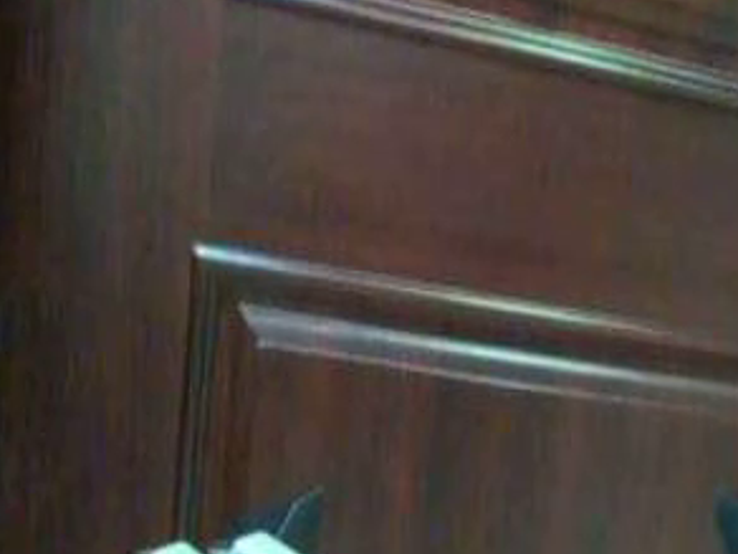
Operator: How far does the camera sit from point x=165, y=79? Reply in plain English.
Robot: Maybe 0.532 metres.
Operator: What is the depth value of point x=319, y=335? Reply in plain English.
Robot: I'd say 0.565 metres.
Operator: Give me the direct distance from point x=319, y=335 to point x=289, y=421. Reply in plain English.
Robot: Best guess: 0.050 metres.
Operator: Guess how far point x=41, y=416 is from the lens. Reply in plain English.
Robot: I'd estimate 0.564 metres.
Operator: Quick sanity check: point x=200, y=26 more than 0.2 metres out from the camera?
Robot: Yes.
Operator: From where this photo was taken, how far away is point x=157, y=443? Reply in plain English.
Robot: It's 0.576 metres away.
